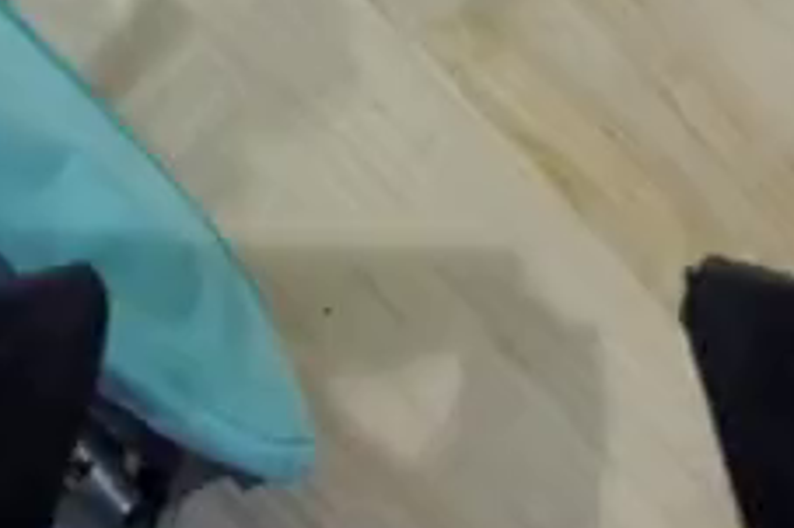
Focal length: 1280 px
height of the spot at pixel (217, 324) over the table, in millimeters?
71 mm
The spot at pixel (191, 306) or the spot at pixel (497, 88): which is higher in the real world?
the spot at pixel (191, 306)
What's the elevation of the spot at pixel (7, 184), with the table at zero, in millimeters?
83 mm
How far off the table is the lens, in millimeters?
364 mm
